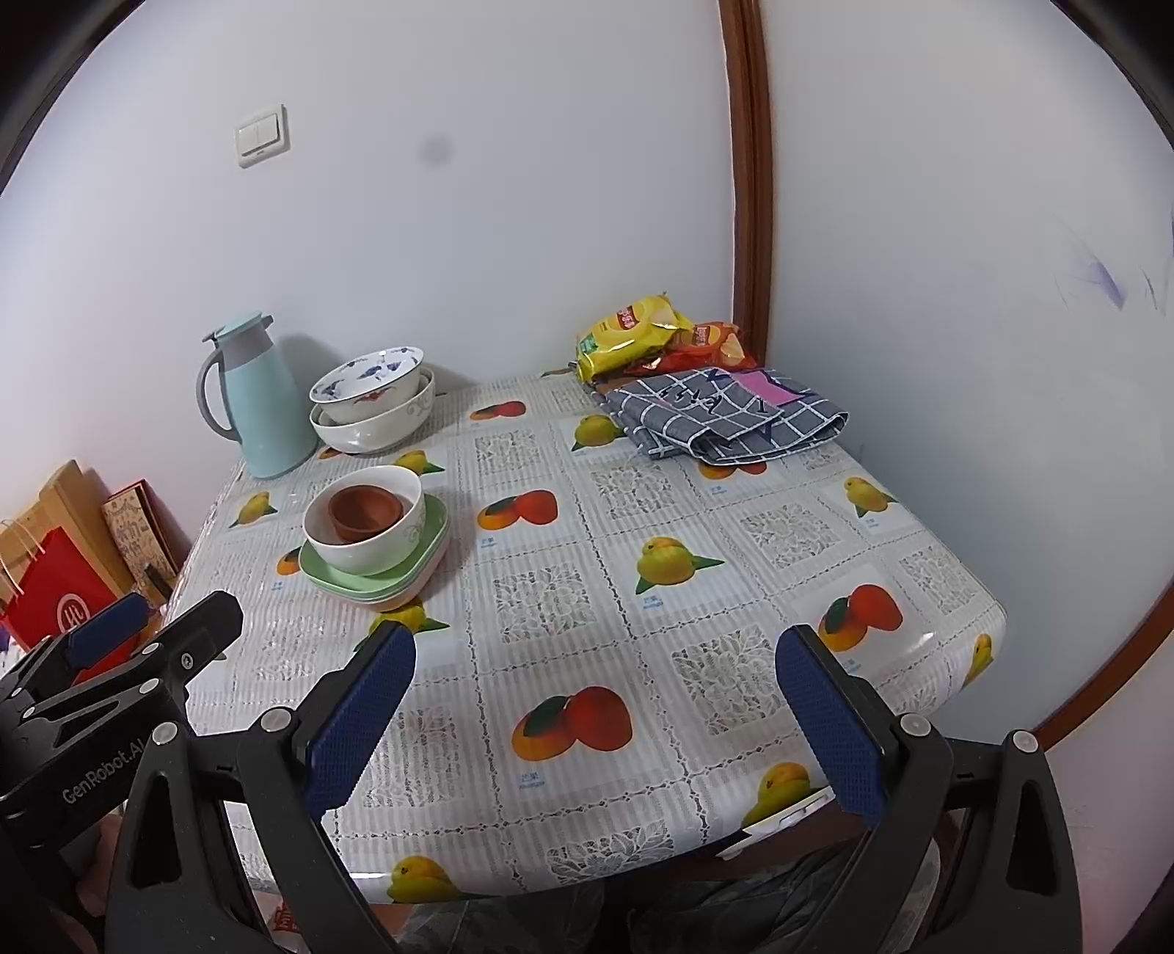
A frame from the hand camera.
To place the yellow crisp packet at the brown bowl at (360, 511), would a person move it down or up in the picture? Down.
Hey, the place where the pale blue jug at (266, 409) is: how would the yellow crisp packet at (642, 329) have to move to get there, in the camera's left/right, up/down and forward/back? 53.9 cm to the left, then 11.9 cm down, then 11.6 cm back.
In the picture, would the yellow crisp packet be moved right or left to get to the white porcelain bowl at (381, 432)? Left.
